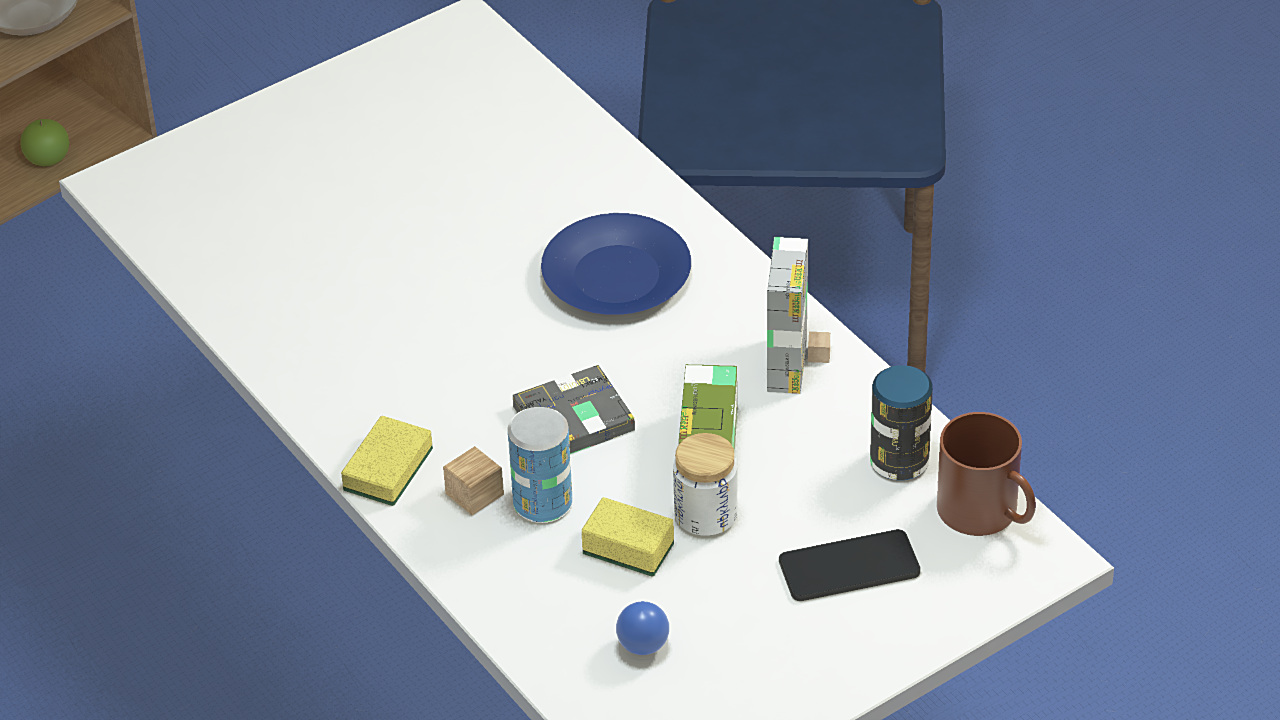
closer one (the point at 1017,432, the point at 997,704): point at 1017,432
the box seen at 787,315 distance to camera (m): 3.72
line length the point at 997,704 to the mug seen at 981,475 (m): 1.10
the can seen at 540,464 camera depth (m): 3.60
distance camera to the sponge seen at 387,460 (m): 3.70
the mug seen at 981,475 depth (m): 3.57
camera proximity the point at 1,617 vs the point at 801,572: point at 801,572
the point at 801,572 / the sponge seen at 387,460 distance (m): 0.48
